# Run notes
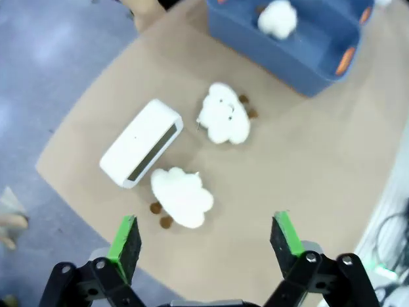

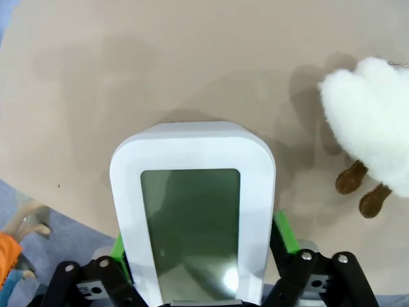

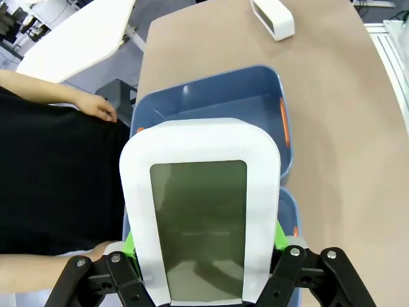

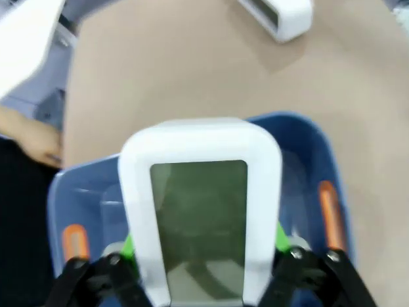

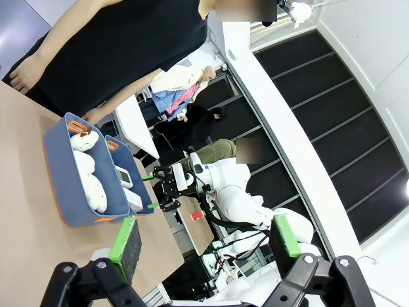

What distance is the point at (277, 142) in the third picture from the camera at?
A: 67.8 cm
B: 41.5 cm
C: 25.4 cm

B

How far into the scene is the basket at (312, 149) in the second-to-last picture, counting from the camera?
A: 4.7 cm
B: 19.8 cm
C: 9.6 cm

B

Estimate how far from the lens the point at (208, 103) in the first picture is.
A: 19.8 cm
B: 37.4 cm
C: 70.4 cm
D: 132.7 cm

B

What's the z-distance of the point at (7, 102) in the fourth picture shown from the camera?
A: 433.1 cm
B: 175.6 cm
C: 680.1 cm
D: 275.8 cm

B

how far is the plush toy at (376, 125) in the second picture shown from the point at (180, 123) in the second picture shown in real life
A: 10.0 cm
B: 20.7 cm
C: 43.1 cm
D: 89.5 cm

A

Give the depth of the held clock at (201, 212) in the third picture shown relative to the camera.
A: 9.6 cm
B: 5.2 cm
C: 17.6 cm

A

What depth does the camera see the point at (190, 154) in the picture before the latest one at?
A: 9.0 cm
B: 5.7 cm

A

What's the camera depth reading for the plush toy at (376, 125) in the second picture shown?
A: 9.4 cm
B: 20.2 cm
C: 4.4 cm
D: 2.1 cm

A

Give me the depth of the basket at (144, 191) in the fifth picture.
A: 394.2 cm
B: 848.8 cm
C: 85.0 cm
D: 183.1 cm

C

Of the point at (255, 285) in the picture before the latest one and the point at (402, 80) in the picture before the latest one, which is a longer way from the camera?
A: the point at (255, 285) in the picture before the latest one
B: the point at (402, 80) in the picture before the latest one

B

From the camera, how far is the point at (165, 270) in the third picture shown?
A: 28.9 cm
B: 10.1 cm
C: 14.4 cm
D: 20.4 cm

B

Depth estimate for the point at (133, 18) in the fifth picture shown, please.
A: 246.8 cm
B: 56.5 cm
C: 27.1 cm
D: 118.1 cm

B

